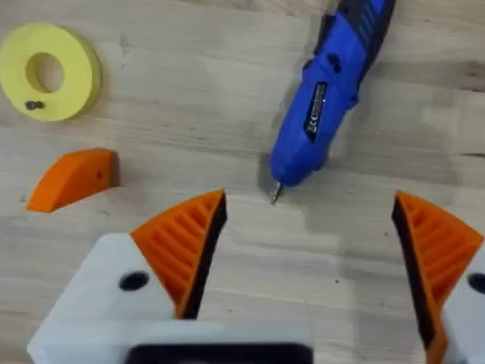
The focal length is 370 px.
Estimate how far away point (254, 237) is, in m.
0.378
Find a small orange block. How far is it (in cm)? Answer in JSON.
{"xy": [72, 179], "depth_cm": 31.0}
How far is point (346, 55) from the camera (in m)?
0.308
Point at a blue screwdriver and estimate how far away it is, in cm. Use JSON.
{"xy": [318, 96], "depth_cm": 31.2}
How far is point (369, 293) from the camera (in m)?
0.382
